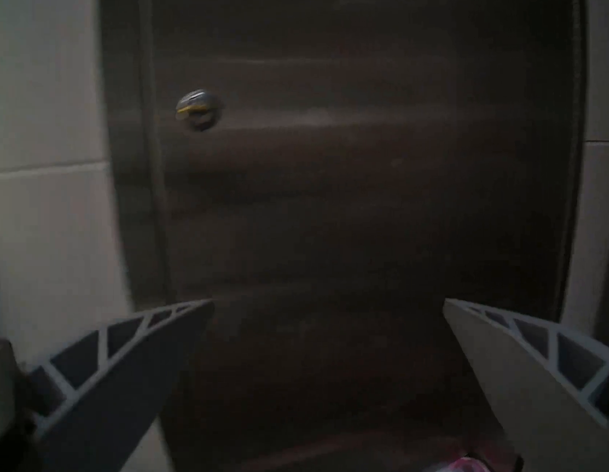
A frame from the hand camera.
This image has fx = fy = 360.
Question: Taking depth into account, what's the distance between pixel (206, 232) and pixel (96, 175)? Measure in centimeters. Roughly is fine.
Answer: 7 centimeters

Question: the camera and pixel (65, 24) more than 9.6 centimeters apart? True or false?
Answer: true

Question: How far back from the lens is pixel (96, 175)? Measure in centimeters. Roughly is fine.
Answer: 19 centimeters

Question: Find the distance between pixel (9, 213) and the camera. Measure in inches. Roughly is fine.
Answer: 7 inches

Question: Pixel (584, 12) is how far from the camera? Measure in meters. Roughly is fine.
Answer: 0.28 meters

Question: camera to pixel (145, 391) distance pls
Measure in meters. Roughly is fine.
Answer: 0.08 meters

